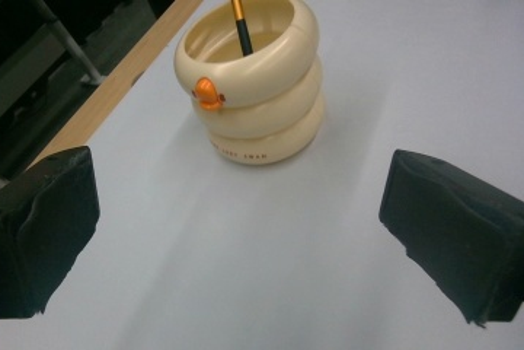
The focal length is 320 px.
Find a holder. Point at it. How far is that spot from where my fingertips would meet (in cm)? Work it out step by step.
Where the fingertips would meet: at (245, 180), depth ≈ 11.2 cm
Holder: at (251, 88), depth ≈ 19.8 cm
Ahead = object depth - fingertip depth = 19.8 - 11.2 = 8.6 cm
Right of the fingertips ≈ 1.1 cm
Down from the fingertips ≈ -5.6 cm
Total distance = sqrt(ahead^2 + right^2 + down^2) = sqrt(8.6^2 + 1.1^2 + (-5.6)^2) = 10.3 cm
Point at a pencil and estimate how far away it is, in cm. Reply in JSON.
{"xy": [239, 25], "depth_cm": 23.7}
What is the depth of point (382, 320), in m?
0.177
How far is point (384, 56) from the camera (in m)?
0.295
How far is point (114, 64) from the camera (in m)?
1.826
